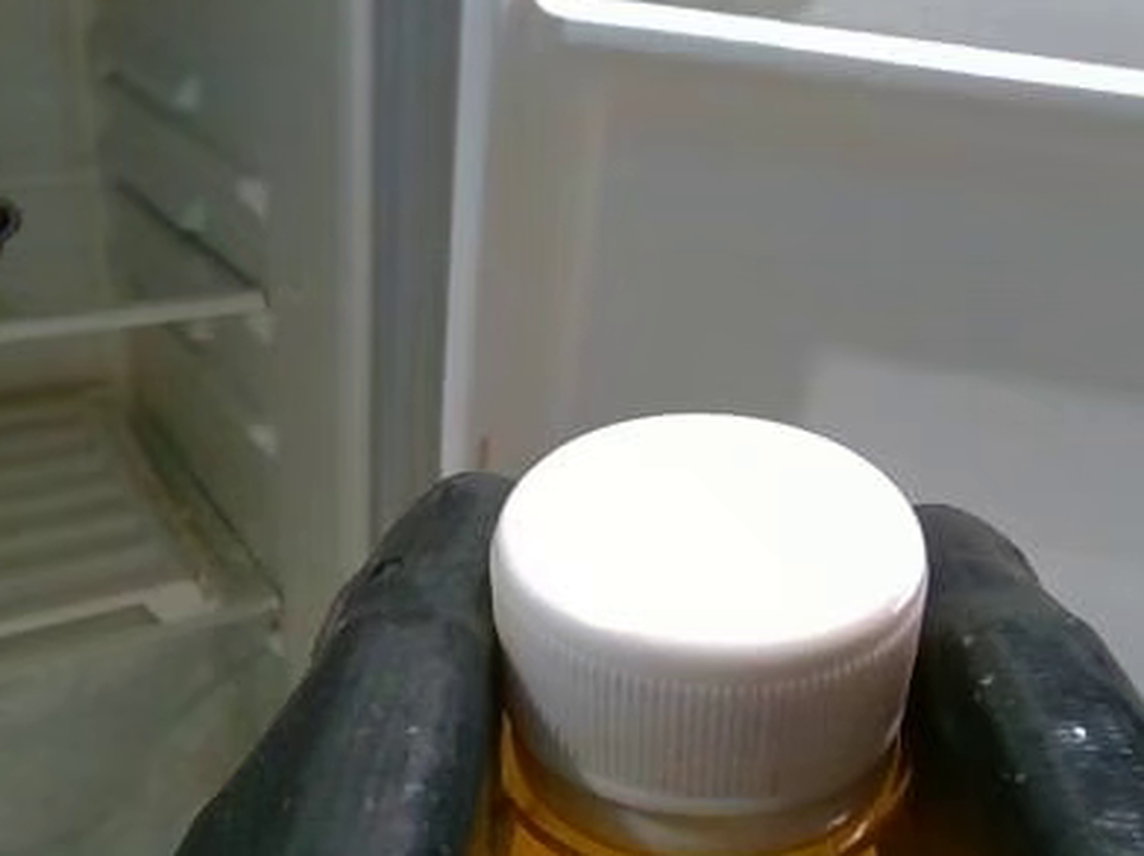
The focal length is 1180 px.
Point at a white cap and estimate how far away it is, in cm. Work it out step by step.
Pixel: (705, 573)
Edges: (500, 636), (916, 636)
Span in the image = 916 - 500 = 416 px
Real span ≈ 2.6 cm
Depth = focal length * real span / span in the image = 1180 * 2.6 / 416 = 7.4 cm
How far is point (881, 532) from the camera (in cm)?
7.7
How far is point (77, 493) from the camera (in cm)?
69.1
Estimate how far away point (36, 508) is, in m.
0.672
